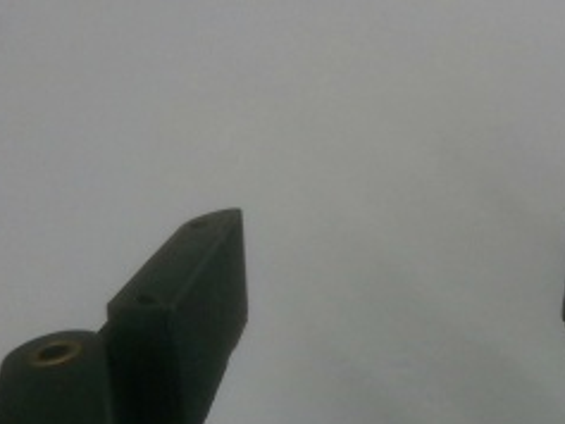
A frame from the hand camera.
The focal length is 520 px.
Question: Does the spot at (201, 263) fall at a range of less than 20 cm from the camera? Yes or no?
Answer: yes

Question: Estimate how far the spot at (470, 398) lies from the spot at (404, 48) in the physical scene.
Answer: 16.4 cm

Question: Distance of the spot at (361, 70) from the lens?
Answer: 24.3 cm

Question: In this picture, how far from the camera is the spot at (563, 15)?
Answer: 25.1 cm

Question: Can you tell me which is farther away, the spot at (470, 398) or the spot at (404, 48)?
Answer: the spot at (404, 48)

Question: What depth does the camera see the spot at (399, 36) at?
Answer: 25.2 cm

